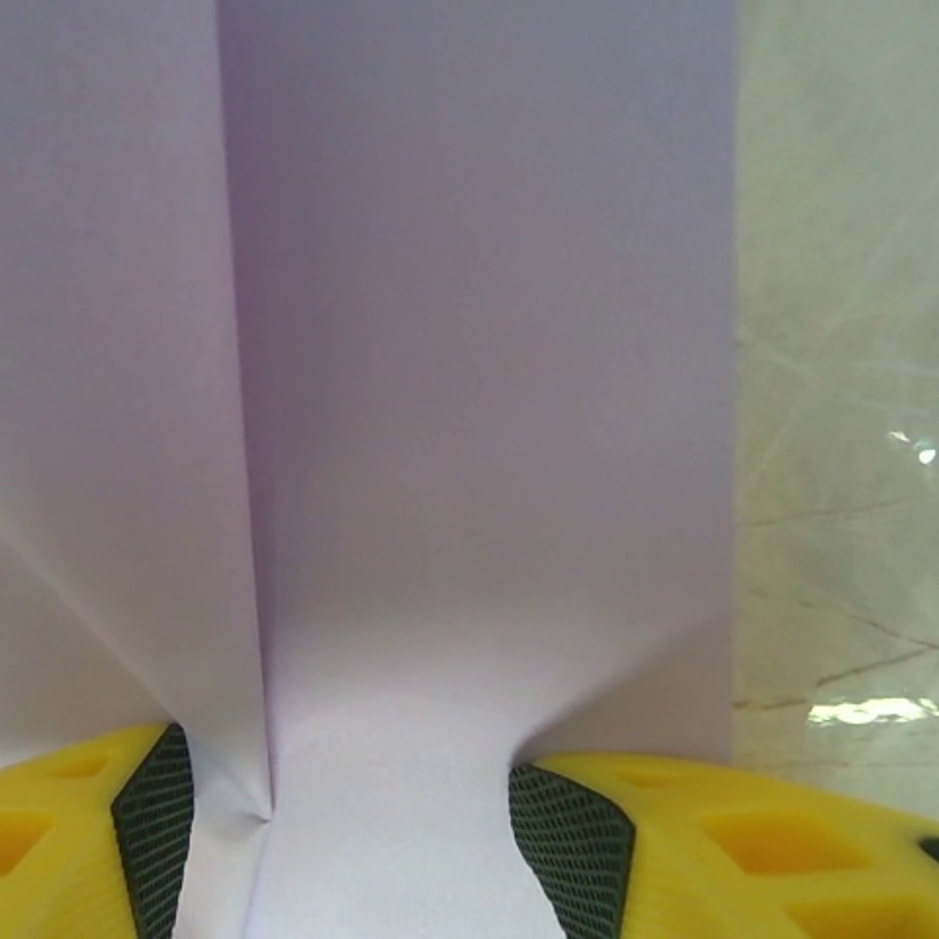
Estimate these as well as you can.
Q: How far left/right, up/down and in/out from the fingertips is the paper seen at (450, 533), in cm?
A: Right: 0.6 cm / up: 3.9 cm / back: 1.1 cm
